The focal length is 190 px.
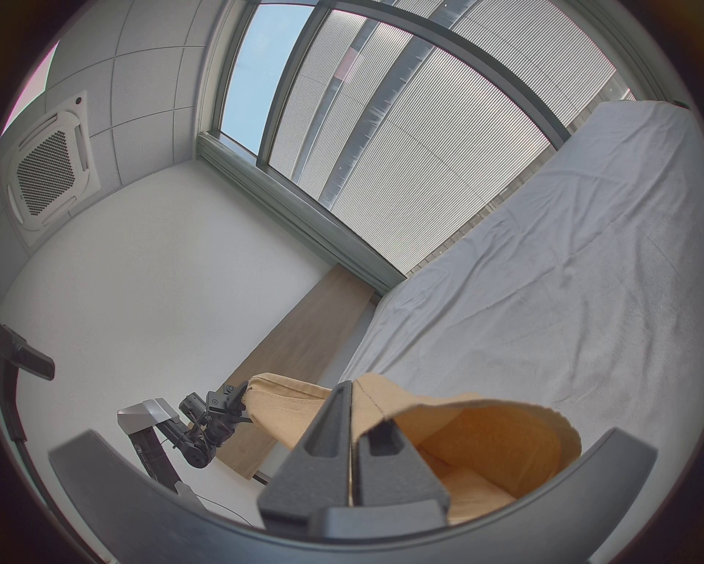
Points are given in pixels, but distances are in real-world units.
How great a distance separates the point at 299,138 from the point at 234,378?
166.3 centimetres

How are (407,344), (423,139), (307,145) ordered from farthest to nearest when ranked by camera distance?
(307,145) > (423,139) > (407,344)

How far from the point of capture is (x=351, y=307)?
4.535 ft

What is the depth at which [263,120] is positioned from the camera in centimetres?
126.2

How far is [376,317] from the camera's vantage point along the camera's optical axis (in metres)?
1.311

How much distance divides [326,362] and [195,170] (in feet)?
7.519

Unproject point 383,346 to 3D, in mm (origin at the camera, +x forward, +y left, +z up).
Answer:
(884, -152, -305)

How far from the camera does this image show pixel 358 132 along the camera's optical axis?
1026 millimetres

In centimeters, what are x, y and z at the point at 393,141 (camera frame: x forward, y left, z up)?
(97.5, -25.3, 84.9)

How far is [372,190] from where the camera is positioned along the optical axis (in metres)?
1.223

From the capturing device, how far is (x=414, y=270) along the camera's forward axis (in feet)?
4.634

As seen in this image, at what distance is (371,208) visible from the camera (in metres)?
1.308

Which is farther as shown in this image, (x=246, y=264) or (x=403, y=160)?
(x=246, y=264)

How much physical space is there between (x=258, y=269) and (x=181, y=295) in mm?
548

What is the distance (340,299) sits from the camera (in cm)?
138.3

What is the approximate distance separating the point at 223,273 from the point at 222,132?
69.08 inches

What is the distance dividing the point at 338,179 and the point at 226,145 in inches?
51.60

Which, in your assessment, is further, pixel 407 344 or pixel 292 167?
pixel 292 167

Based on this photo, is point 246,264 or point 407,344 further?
point 246,264

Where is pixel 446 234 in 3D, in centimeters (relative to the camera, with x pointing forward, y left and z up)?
(114.6, -61.6, 31.2)

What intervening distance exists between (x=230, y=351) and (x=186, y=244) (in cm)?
86.6

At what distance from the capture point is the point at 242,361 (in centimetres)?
92.1

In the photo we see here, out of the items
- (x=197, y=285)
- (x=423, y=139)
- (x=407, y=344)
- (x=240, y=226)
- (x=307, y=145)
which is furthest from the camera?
(x=240, y=226)
